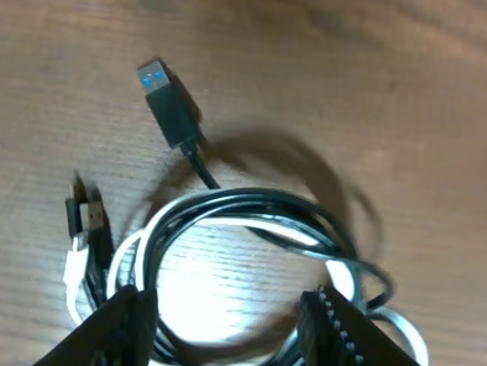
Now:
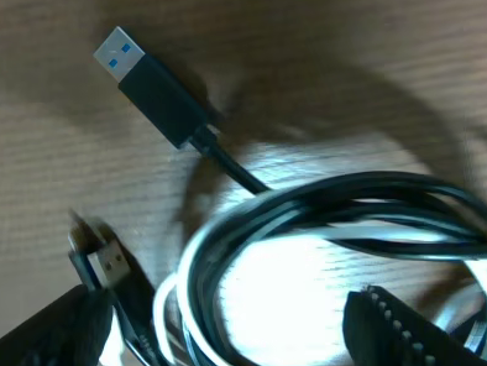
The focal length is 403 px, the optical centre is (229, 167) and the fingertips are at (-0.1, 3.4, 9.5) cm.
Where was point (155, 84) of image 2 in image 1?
[169, 103]
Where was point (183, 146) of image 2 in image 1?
[174, 148]
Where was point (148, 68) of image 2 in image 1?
[169, 92]
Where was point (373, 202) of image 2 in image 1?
[283, 214]
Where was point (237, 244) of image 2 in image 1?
[191, 218]
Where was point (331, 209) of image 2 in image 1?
[259, 208]
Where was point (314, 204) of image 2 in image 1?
[249, 202]
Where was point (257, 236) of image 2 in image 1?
[206, 215]
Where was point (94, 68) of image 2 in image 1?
[130, 80]
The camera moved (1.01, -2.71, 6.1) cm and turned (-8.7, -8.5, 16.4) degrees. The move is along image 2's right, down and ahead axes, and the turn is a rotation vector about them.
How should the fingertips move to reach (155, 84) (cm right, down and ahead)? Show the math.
In image 1: (169, 103)
Lens distortion: small
With the camera's turn undone = (169, 103) rotated by (8.7, 8.5, -16.4) degrees = (203, 52)
Disparity in x = 203 − 155 = 48 px
Pixels from centre = 203 − 229 = -26 px
Depth = (focal length × move right − pixels from centre × move ahead) ÷ disparity = (403 × 1.01 − (-26) × 6.1) ÷ 48 = (407.03 − (-158.6)) ÷ 48 = 565.63 ÷ 48 = 11.8 cm
Right of the camera = (x − centre x) × depth ÷ focal length = (155 − 229) × 11.8 ÷ 403 = -2.2 cm
Down from the camera = (y − centre y) × depth ÷ focal length = (84 − 167) × 11.8 ÷ 403 = -2.4 cm
From the fingertips = (right, down, depth) − fingertips = (-2.2, -2.4, 11.8) − (-0.1, 3.4, 9.5) = (-2.1, -5.8, 2.3) cm
Between the fingers? no
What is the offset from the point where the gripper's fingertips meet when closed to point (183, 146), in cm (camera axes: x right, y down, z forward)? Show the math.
In image 1: (174, 148)
Lens distortion: small
With the camera's turn undone = (174, 148) rotated by (8.7, 8.5, -16.4) degrees = (221, 95)
Disparity in y = 95 − 146 = -51 px
Pixels from centre = 95 − 167 = -72 px
Depth = (focal length × move down − pixels from centre × move ahead) ÷ disparity = (403 × (-2.71) − (-72) × 6.1) ÷ (-51) = (-1092.13 − (-439.2)) ÷ (-51) = -652.93 ÷ (-51) = 12.8 cm
Right of the camera = (x − centre x) × depth ÷ focal length = (183 − 229) × 12.8 ÷ 403 = -1.5 cm
Down from the camera = (y − centre y) × depth ÷ focal length = (146 − 167) × 12.8 ÷ 403 = -0.7 cm
From the fingertips = (right, down, depth) − fingertips = (-1.5, -0.7, 12.8) − (-0.1, 3.4, 9.5) = (-1.4, -4.1, 3.3) cm
Between the fingers? no
